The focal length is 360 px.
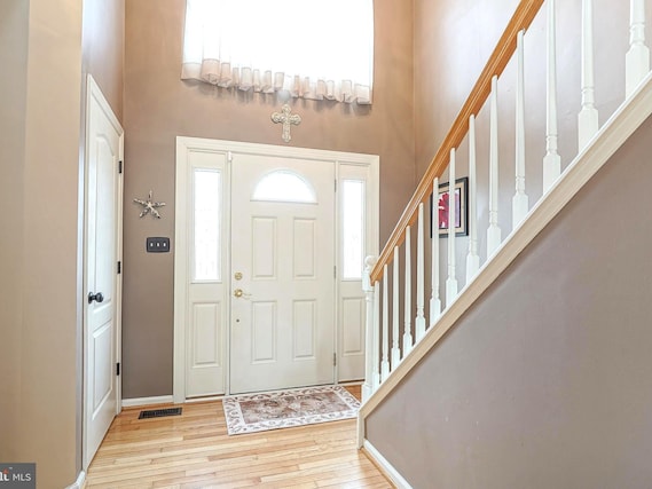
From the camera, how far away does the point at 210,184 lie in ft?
10.1

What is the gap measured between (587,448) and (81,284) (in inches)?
85.8

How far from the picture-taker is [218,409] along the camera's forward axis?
2808mm

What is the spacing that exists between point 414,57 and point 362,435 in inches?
135

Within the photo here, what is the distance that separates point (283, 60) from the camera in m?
3.19

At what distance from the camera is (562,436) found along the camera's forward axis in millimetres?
1058

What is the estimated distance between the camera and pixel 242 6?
3033 millimetres

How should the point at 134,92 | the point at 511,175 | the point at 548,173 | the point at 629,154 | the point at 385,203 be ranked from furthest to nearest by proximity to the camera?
the point at 385,203 → the point at 134,92 → the point at 511,175 → the point at 548,173 → the point at 629,154

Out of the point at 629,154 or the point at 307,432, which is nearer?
the point at 629,154

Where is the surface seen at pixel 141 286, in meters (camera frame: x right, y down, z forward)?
(-1.47, 0.34, 2.87)

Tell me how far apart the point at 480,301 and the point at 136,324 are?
8.49 feet

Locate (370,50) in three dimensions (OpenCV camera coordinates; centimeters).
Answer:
(43, -186, 347)

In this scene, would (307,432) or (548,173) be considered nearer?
(548,173)

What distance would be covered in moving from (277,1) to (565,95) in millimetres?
2424

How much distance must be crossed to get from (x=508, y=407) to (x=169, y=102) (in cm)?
310

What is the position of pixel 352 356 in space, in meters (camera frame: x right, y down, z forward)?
(0.25, 1.06, 3.41)

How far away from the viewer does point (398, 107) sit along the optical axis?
3613 mm

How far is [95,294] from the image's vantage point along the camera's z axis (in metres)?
2.09

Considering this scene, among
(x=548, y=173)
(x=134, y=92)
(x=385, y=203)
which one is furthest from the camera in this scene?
(x=385, y=203)

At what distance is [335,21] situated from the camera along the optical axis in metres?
3.33

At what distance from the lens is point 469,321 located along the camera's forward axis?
1432 mm

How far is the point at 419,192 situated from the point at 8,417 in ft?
7.09

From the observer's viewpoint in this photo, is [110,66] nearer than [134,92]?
Yes
